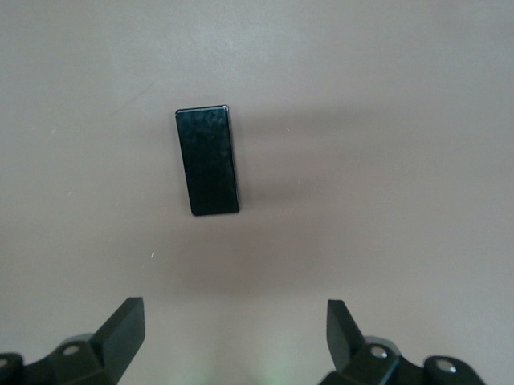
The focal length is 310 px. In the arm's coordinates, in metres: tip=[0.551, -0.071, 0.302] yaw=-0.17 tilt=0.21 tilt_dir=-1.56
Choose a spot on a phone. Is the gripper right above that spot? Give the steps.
Phone: at (204, 127)
Where the gripper would land: (241, 167)
Error right in the picture ≈ -0.048 m
Error up in the picture ≈ 0.060 m
Picture right, in the arm's axes = (cos(yaw), sin(yaw)) = (cos(-0.17), sin(-0.17)) = (0.986, -0.169)
Picture up, in the arm's axes = (-sin(yaw), cos(yaw)) = (0.169, 0.986)
Move = error right · picture right + error up · picture up = -0.048 · (0.986, -0.169) + 0.060 · (0.169, 0.986) = (-0.037, 0.067) m
Target = tip + move = (0.551, -0.071) + (-0.037, 0.067) = (0.514, -0.004) m
Distance to move = √((-0.037)² + 0.067²) = 0.077 m
Lined up (within 0.02 m)? 0.077 ≥ 0.02, so no
